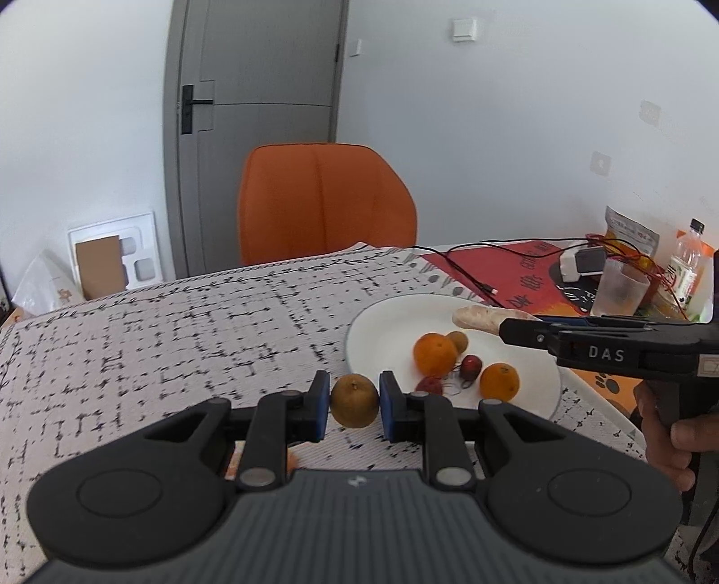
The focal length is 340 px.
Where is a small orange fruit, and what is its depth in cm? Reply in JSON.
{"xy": [435, 353], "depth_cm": 28.8}
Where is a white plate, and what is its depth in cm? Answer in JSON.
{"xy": [385, 331], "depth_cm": 33.4}
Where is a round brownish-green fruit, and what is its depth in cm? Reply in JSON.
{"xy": [353, 398], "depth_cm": 12.7}
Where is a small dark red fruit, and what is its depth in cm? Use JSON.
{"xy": [470, 368], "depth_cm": 29.3}
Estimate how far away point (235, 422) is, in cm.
8.8
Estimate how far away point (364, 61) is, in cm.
128.8
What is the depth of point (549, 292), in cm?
52.4
